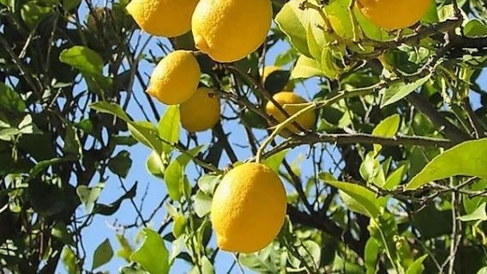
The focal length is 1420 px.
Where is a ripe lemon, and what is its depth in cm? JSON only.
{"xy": [248, 208], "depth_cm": 123.5}
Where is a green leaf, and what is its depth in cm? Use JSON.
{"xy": [481, 165], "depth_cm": 128.2}
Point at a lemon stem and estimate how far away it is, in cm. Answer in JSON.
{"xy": [352, 10], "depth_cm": 123.8}
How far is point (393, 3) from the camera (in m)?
1.199
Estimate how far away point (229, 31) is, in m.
1.222
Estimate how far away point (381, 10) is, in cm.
121.2
